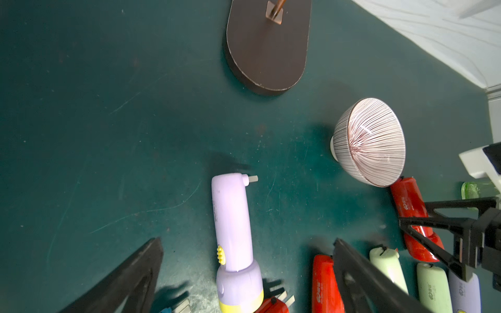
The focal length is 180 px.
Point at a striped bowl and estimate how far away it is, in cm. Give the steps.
Location: (368, 141)
Opposite edges: (342, 114), (401, 172)
Size in the image = sqrt((401 - 342)^2 + (172 - 114)^2) = 83 px
Actual size: about 11.5 cm
Distance = focal length * actual size / size in the image = 180 * 11.5 / 83 = 24.9 cm
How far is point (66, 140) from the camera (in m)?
0.16
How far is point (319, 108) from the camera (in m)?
0.28
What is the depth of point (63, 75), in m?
0.17
